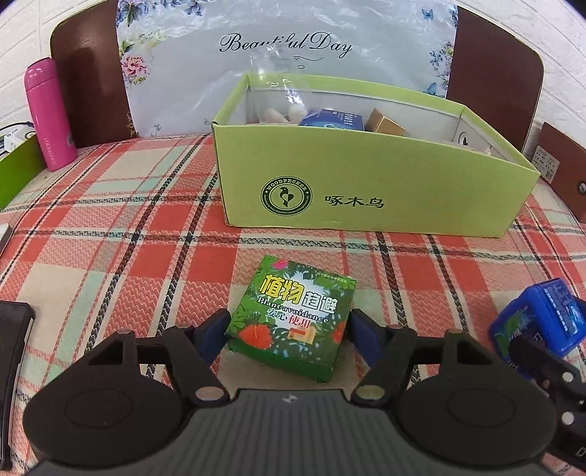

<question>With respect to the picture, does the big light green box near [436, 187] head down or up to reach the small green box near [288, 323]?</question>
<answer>down</answer>
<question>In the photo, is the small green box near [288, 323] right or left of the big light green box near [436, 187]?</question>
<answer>left</answer>
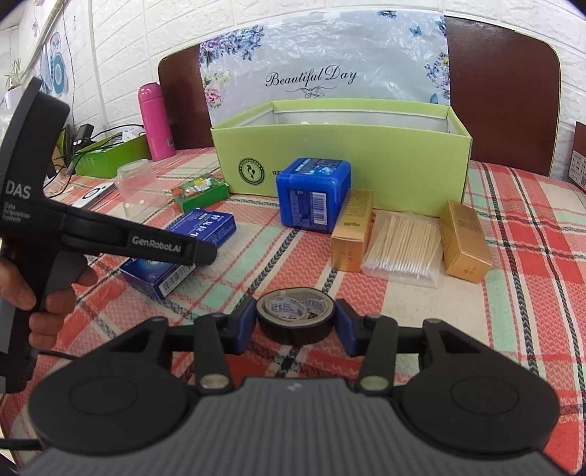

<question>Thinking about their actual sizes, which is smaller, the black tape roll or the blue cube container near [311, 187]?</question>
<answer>the black tape roll</answer>
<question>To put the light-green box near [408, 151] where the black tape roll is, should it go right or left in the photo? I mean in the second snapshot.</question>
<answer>left</answer>
